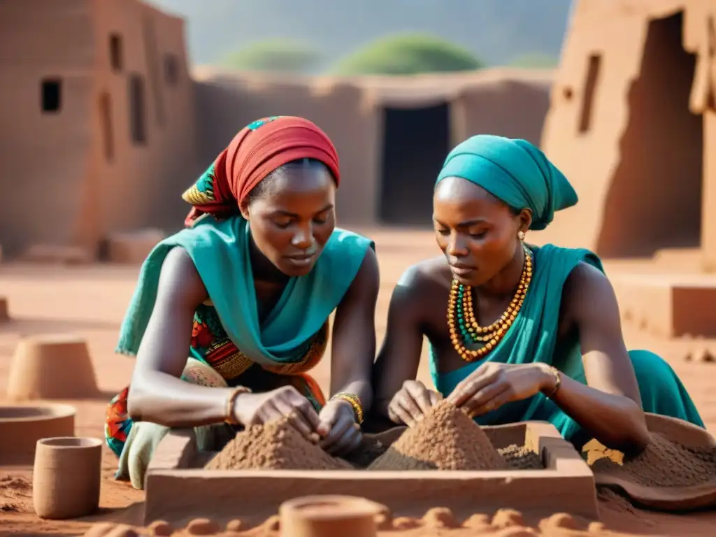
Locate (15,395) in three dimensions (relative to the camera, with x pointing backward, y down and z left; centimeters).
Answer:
(-570, 68, 183)

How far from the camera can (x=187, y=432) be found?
121 inches

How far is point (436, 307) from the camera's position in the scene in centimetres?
359

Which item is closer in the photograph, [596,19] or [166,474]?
[166,474]

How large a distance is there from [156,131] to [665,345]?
13817 mm

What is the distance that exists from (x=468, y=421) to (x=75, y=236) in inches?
552

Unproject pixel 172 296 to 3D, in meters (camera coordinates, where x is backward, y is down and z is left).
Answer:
(-3.31, 0.09, 0.58)

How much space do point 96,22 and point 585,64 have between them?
7561 mm

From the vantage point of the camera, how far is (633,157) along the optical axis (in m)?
13.1

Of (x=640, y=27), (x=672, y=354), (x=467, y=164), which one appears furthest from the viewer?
(x=640, y=27)

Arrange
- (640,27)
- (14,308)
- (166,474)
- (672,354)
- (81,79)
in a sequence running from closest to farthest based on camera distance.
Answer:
(166,474) < (672,354) < (14,308) < (640,27) < (81,79)

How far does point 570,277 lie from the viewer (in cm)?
344

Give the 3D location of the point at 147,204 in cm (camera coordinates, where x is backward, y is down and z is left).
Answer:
(-1905, -114, 377)

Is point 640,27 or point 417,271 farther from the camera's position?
point 640,27

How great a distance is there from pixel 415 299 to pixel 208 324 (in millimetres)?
730

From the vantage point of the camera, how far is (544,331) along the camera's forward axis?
3.42 metres

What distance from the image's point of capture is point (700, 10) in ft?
38.0

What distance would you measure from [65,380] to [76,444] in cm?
255

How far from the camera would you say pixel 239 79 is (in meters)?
22.5

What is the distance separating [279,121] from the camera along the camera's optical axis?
3.42m

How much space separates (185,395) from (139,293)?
31.5 inches

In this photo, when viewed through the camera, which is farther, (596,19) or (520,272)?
(596,19)

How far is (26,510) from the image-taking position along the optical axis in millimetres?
3293
